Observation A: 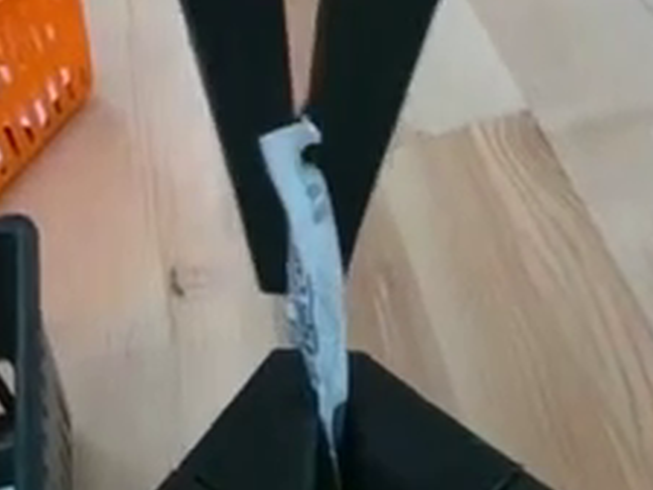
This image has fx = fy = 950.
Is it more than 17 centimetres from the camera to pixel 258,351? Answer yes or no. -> yes
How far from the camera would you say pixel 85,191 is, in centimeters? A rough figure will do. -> roughly 28 centimetres
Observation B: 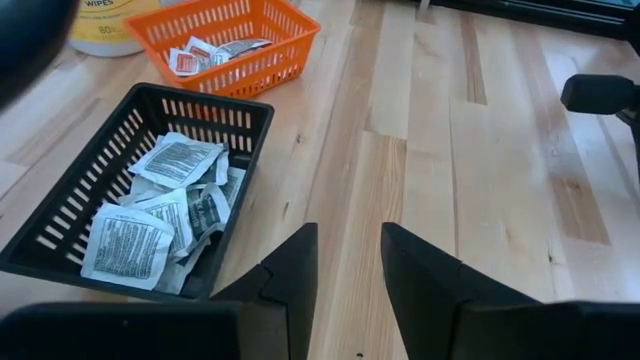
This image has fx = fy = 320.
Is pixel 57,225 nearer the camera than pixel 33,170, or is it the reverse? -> pixel 57,225
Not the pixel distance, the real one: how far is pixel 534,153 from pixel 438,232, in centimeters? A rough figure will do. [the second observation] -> roughly 15 centimetres
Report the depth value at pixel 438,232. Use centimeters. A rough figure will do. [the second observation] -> roughly 27 centimetres
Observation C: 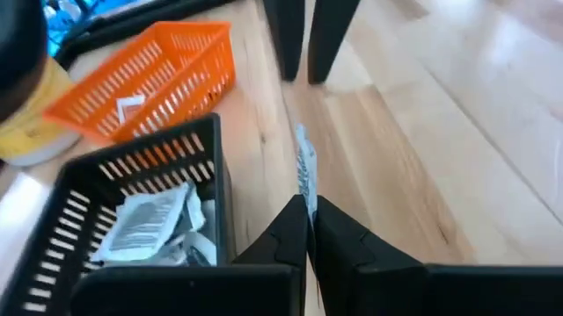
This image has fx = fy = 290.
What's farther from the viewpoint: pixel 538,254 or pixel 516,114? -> pixel 516,114
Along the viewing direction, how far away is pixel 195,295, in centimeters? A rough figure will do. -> roughly 4 centimetres
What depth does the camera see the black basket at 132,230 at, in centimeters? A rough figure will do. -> roughly 19 centimetres
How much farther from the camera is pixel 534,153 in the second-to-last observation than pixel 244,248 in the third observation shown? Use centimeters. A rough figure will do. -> 15 centimetres
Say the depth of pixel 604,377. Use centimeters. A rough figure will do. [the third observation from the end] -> roughly 21 centimetres
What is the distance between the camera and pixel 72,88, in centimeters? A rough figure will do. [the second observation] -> roughly 33 centimetres
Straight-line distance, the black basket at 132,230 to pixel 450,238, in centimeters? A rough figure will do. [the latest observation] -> roughly 20 centimetres
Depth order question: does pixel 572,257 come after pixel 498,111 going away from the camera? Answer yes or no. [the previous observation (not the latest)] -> no
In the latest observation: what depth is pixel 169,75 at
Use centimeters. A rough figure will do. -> roughly 34 centimetres
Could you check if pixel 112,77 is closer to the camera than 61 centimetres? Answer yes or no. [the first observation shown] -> yes
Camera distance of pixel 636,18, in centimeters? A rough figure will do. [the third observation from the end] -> roughly 28 centimetres
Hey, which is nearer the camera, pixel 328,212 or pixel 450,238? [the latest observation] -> pixel 328,212
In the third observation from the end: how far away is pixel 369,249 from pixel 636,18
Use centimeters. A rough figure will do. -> roughly 11 centimetres
